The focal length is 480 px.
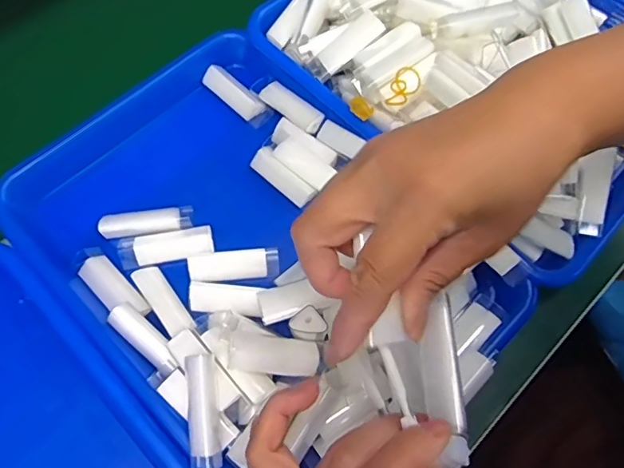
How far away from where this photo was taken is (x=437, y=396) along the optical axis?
21.1 cm

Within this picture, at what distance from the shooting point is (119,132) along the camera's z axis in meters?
0.40

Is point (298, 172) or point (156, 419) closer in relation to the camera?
point (156, 419)

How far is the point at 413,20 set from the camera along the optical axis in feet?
1.23

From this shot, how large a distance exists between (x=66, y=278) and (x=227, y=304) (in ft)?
0.36

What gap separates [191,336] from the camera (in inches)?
12.13

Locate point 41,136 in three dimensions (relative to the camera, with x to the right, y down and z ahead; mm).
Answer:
(-630, -227, 1120)

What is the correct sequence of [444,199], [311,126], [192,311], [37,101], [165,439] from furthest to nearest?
[37,101] > [311,126] > [192,311] > [165,439] > [444,199]

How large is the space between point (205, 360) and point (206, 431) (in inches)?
1.54

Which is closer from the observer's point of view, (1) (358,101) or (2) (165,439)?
(2) (165,439)

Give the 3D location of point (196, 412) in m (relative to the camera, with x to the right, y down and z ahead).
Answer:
(-0.067, 0.103, 0.278)

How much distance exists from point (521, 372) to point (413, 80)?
223mm

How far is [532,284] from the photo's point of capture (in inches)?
13.15

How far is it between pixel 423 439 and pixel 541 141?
12.6 cm

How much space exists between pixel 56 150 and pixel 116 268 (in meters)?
0.11

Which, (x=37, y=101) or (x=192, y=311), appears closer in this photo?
(x=192, y=311)

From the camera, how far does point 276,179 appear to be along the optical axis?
0.38 metres

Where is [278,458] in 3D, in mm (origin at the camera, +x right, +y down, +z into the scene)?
(-15, 101, 217)

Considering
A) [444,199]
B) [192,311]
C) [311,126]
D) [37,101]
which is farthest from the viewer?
[37,101]

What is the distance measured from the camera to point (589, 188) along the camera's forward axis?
0.34 meters

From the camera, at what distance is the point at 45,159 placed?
14.38 inches

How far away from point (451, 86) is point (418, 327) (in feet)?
0.67

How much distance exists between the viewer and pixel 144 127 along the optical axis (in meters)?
0.41
